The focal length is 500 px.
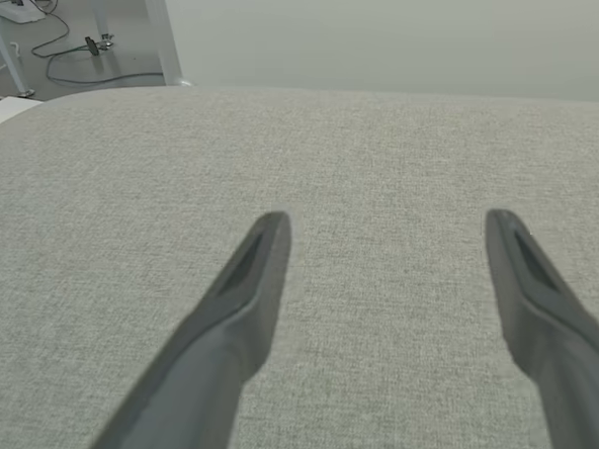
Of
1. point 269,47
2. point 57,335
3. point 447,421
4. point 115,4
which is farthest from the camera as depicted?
point 115,4

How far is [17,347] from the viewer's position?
0.228 metres

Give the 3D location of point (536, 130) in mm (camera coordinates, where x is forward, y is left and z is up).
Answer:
(326, -167, 66)

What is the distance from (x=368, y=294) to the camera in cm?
22.5

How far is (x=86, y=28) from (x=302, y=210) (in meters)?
1.675

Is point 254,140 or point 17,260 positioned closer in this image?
point 17,260

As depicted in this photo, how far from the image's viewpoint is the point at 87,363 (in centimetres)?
21.7

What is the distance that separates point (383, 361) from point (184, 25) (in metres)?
0.591

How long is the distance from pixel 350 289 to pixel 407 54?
18.13 inches

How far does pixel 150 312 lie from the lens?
0.232 metres

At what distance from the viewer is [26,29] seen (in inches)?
66.14

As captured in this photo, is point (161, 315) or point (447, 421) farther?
point (161, 315)

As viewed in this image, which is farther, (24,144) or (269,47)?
(269,47)

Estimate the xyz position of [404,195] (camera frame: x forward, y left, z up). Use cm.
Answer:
(27.5, -6.0, 1.7)

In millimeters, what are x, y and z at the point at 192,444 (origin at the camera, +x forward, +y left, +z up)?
(67, 13, -28)

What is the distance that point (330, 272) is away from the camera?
0.237 metres

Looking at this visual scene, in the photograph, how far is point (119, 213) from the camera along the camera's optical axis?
0.950ft

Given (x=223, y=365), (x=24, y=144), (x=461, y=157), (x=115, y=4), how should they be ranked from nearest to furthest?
(x=223, y=365) < (x=461, y=157) < (x=24, y=144) < (x=115, y=4)

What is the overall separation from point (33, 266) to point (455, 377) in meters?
0.211

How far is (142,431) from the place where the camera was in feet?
0.211

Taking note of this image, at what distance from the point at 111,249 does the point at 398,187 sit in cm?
15.7

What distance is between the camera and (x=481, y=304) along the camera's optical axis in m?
0.213

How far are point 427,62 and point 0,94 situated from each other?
1115mm
